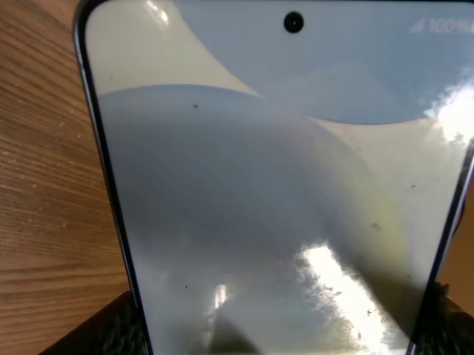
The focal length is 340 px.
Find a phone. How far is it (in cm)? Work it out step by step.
Location: (291, 111)
Opposite edges: (108, 189), (465, 189)
Span in the image = 465 − 108 = 357 px
Physical span ≈ 7.3 cm
Distance = focal length × physical span / span in the image = 340 × 7.3 / 357 = 7.0 cm
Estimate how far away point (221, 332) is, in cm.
8.9
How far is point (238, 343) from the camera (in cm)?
9.0
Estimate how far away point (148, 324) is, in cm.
8.7
